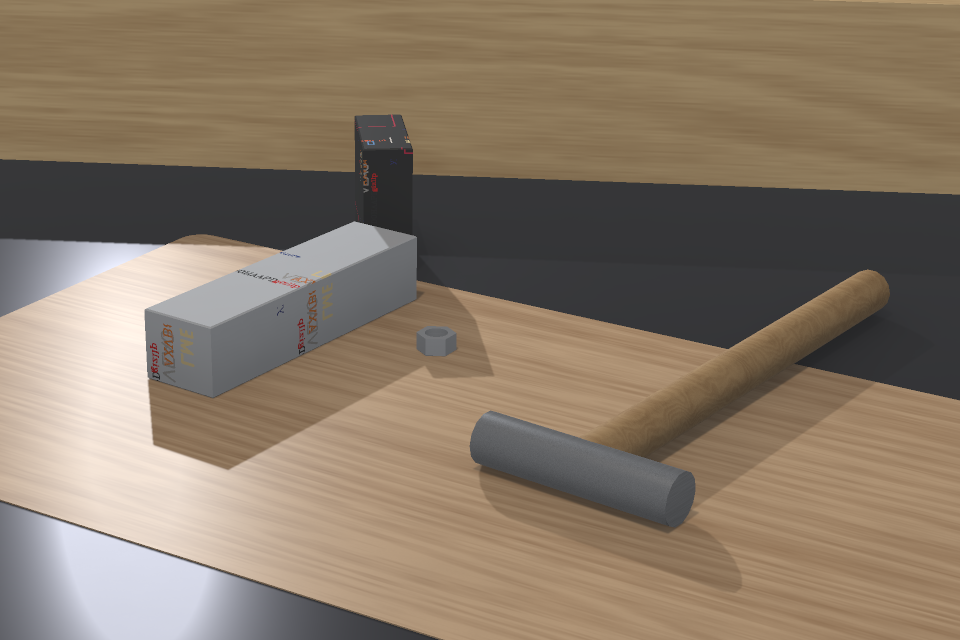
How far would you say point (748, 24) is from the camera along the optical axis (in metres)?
1.423

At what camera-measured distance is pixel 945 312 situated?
47.29 inches

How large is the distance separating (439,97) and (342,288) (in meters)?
0.352

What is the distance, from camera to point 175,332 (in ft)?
3.501

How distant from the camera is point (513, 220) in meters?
1.348

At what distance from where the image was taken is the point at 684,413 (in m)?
1.013

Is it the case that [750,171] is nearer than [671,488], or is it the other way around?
[671,488]

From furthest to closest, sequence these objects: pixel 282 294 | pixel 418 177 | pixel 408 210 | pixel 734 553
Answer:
1. pixel 418 177
2. pixel 408 210
3. pixel 282 294
4. pixel 734 553

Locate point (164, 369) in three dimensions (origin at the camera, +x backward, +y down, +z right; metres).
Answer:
(-1.080, 0.026, -0.167)

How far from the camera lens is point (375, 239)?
118.4 cm

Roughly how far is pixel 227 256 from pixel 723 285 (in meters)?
0.307

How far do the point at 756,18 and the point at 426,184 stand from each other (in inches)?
10.10

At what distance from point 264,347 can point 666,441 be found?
229mm

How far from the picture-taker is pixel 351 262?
1.147 m

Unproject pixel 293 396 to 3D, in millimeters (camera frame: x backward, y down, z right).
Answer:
(-1071, 40, -98)

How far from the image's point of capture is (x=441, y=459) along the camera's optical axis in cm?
100.1
